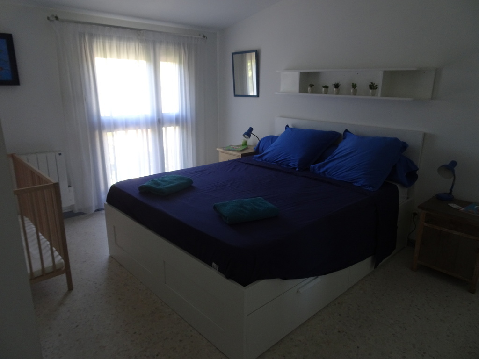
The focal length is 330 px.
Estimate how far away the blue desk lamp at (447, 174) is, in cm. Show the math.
Endpoints: (451, 160), (447, 201)
Real span ≈ 32.2 cm
Span in pixels = √((451 − 447)² + (201 − 160)²) = 41 px
Depth = focal length × real span / span in pixels = 330 × 32.2 / 41 = 259.2 cm
